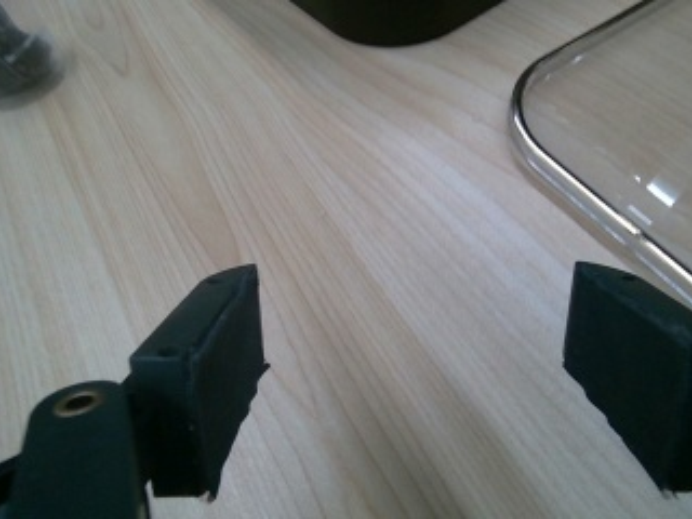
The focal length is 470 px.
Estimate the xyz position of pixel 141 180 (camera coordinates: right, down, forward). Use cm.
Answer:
(-8.3, -3.2, 19.8)

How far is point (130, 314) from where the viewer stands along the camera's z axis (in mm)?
167

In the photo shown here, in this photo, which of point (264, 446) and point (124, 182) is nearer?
point (264, 446)

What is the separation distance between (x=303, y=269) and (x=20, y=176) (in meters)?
0.139

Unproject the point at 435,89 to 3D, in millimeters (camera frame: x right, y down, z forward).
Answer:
(39, -73, 200)

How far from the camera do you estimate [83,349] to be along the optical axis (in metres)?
0.163

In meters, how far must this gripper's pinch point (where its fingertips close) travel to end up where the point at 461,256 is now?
0.053

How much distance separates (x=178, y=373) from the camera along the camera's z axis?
6.5cm

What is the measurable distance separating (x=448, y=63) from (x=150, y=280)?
0.504ft

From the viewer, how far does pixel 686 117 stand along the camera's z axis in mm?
171

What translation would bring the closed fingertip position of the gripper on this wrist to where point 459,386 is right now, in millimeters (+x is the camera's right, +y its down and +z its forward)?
(18, 31, 25)

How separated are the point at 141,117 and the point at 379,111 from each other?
0.109 m

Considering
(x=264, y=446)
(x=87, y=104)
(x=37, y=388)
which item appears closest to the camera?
(x=264, y=446)

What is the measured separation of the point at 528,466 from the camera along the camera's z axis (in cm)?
12.4

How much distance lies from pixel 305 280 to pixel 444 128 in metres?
0.084

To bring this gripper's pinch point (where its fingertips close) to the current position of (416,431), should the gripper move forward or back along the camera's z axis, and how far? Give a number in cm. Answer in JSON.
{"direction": "forward", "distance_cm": 2.1}

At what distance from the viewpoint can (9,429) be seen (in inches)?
6.00

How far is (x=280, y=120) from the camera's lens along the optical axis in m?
0.204

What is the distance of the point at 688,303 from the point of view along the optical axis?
0.449 feet

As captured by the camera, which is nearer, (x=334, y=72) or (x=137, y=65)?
(x=334, y=72)

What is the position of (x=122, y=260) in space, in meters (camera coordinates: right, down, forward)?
(-0.083, 0.000, 0.179)

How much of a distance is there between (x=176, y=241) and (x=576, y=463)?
0.151 meters

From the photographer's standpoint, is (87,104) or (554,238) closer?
(554,238)

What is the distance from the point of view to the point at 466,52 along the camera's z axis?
20.9cm

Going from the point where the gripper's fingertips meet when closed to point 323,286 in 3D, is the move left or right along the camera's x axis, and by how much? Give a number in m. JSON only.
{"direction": "left", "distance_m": 0.023}

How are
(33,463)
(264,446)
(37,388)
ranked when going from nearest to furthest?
(33,463)
(264,446)
(37,388)
